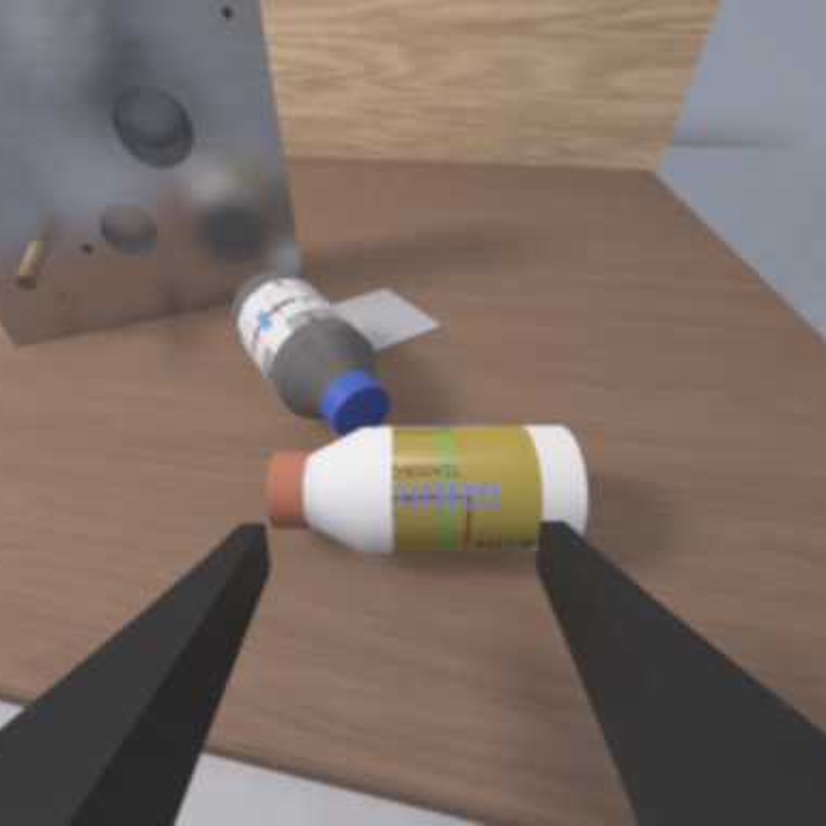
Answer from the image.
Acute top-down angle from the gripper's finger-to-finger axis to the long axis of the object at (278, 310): 57°
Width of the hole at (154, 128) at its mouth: 42 mm
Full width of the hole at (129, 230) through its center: 32 mm
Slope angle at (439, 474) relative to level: 27°
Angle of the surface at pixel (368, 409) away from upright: 0°
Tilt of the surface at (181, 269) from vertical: 0°
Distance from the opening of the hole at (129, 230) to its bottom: 23 mm
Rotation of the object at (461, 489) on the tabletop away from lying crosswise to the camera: 2°
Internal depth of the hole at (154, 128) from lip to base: 70 mm
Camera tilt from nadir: 48°
